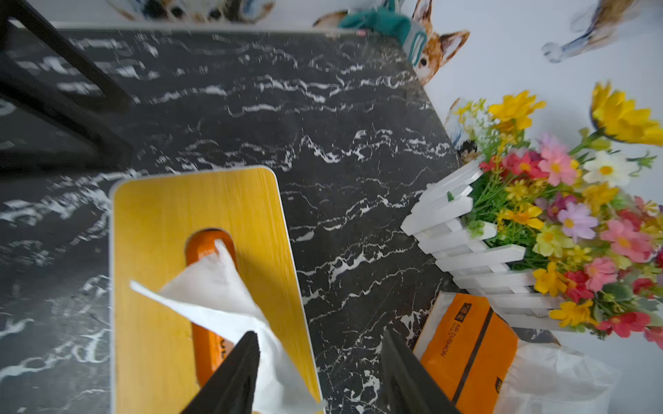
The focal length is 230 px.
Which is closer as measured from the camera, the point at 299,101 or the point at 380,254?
the point at 380,254

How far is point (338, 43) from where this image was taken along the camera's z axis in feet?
1.501

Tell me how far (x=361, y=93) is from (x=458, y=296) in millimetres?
349

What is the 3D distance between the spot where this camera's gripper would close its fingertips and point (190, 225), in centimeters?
14.6

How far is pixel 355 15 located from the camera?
49.6 centimetres

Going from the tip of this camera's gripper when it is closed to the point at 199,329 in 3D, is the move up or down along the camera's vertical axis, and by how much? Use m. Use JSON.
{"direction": "down", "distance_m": 0.030}

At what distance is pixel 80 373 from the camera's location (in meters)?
0.209

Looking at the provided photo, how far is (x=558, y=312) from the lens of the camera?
0.211 m

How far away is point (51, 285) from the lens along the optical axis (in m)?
0.222

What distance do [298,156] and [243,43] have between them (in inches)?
8.27

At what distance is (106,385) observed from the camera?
21.1cm

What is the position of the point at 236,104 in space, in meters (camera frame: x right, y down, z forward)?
(-0.127, -0.146, 0.344)

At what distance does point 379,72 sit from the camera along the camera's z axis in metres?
0.466

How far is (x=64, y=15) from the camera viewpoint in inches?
12.60

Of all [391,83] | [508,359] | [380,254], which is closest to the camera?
[508,359]

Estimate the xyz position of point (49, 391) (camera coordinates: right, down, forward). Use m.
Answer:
(-0.235, 0.146, 0.200)

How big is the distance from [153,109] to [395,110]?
39.4cm

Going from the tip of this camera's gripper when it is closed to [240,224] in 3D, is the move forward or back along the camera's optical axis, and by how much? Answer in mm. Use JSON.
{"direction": "forward", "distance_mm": 103}

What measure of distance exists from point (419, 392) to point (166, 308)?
0.560 ft

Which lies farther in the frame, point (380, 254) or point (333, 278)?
point (380, 254)

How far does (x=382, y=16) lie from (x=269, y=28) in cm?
24.2

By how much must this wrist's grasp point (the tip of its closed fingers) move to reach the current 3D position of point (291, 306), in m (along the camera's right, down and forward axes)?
(-0.026, 0.022, 0.094)

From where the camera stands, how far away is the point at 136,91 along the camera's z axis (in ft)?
1.005

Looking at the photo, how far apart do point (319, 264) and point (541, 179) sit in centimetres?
23.9

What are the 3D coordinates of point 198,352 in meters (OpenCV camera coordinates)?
(-0.087, 0.093, 0.163)

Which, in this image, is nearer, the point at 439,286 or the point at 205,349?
the point at 205,349

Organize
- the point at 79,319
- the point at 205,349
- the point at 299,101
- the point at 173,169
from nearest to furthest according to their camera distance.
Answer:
the point at 205,349
the point at 79,319
the point at 173,169
the point at 299,101
